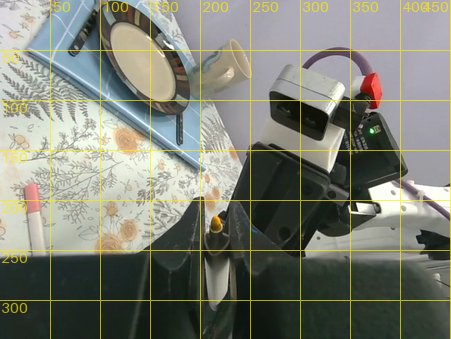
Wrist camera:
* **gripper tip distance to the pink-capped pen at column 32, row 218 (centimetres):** 23
